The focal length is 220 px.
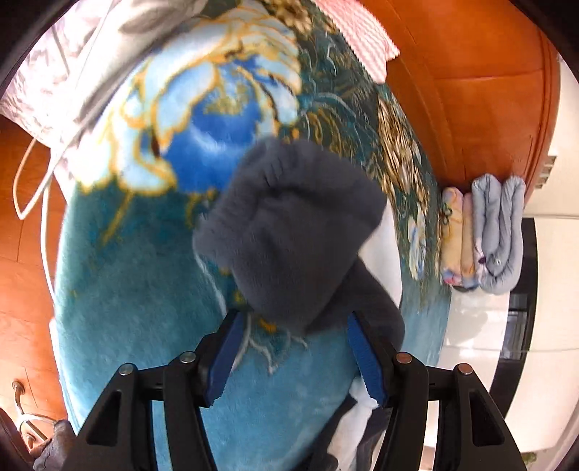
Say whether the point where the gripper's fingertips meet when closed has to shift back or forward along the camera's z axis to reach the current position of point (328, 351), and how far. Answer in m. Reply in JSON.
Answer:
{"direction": "forward", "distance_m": 0.065}

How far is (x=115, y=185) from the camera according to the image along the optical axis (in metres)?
0.074

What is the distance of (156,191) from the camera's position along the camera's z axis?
89 mm

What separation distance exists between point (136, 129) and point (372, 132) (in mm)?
310

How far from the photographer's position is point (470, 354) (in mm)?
1202

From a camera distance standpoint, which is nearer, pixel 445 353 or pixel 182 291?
pixel 182 291

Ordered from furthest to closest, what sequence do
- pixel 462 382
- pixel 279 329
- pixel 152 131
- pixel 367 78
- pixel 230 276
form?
1. pixel 367 78
2. pixel 279 329
3. pixel 230 276
4. pixel 152 131
5. pixel 462 382

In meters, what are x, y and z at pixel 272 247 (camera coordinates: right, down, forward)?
(-0.010, -0.004, 0.112)

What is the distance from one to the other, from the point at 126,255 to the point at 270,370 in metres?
0.118

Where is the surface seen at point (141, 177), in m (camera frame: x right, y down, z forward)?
(-0.071, -0.037, 0.083)

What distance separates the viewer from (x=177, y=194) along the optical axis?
9.7 cm

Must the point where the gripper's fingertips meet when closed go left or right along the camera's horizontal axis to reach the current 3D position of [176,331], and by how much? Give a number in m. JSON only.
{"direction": "left", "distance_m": 0.059}

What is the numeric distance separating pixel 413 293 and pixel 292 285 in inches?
17.23

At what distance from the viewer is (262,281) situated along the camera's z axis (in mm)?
113

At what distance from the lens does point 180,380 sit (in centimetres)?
6.1

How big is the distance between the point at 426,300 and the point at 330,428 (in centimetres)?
53.5

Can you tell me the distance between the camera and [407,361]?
0.235ft

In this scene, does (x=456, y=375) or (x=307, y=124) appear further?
(x=307, y=124)

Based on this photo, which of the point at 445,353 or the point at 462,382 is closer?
the point at 462,382

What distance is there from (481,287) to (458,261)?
0.158 meters

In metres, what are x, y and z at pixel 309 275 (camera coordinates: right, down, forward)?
(0.009, 0.012, 0.126)

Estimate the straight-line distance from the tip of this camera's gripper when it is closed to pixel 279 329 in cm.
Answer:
2.6

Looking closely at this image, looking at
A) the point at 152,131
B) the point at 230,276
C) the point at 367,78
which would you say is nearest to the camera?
the point at 152,131

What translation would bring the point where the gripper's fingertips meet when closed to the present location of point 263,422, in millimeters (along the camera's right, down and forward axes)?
(-22, 95, 5)

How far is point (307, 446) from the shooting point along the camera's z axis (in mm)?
177

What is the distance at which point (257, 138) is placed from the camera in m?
0.129

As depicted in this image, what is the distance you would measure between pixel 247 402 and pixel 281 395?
0.034 meters
